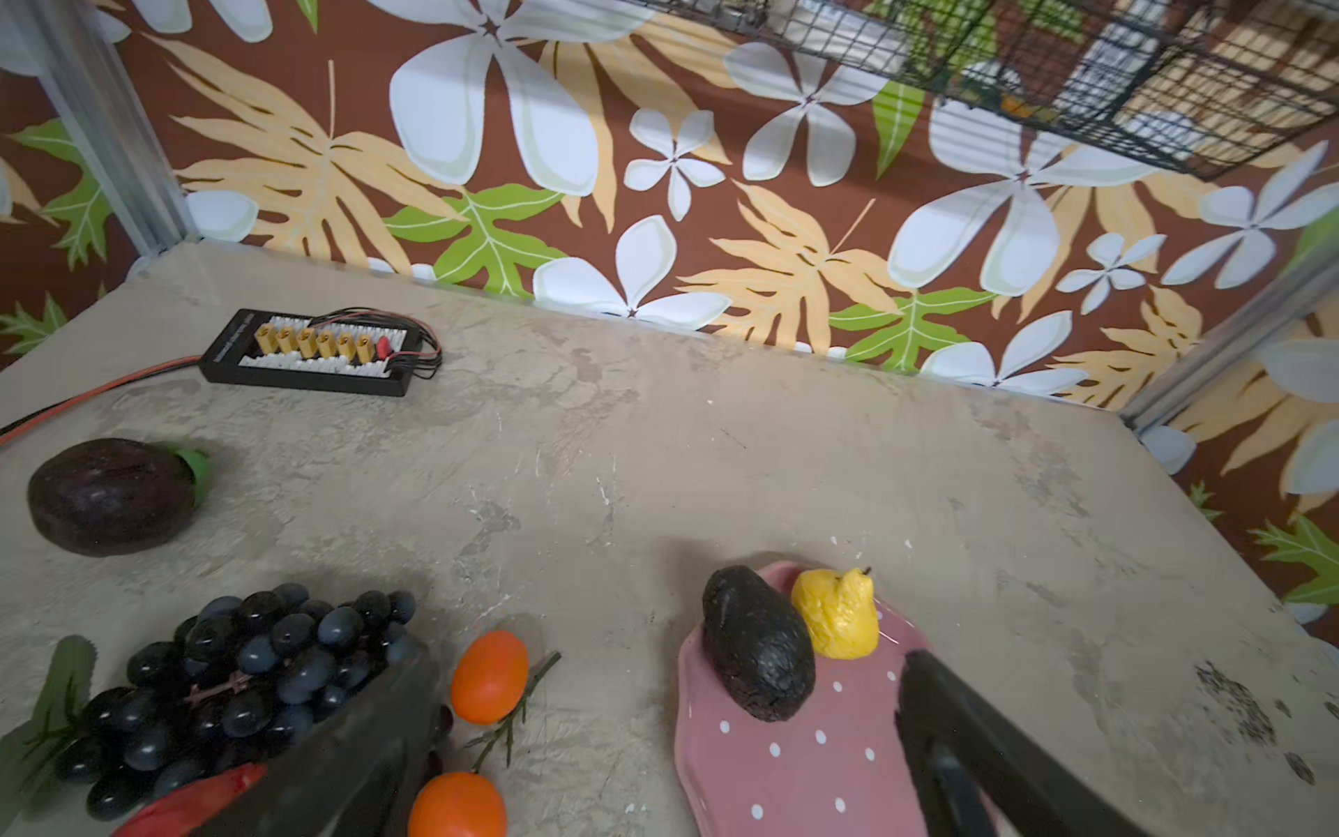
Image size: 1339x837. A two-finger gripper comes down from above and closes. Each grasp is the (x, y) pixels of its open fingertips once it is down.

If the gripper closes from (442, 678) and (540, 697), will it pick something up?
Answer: Yes

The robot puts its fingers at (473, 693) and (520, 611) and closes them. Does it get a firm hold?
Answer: No

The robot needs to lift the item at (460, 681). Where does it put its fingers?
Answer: [[434, 707], [547, 667]]

